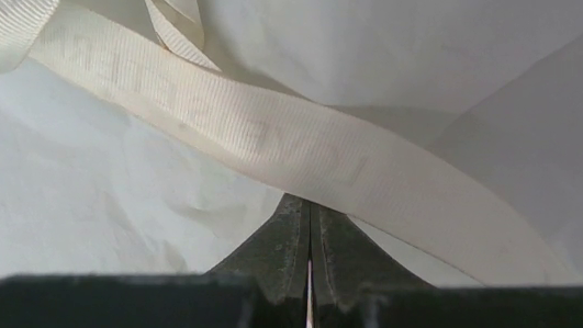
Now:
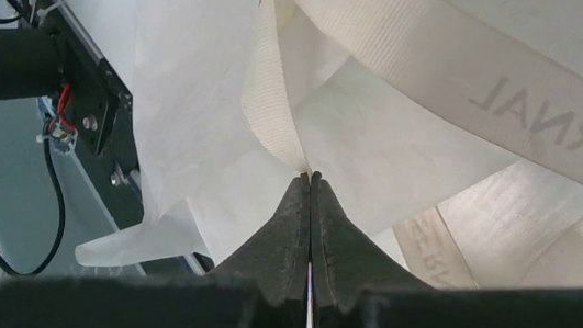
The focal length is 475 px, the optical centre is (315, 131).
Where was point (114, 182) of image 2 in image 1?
out of view
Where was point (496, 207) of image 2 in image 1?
out of view
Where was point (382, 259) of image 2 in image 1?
on the gripper
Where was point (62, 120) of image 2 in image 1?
out of view
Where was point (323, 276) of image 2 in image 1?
on the gripper
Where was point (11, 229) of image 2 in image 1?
out of view
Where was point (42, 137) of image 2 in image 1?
out of view
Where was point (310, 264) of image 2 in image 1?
on the gripper
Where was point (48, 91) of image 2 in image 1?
out of view
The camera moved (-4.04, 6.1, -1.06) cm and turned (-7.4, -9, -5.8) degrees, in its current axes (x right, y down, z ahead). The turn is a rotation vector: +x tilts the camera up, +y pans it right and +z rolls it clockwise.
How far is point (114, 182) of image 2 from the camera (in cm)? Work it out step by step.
Match in image 1: out of view, so can't triangulate
Depth ≈ 41.2 cm
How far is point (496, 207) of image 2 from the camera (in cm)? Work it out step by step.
Match in image 1: out of view, so can't triangulate
Depth ≈ 19.2 cm
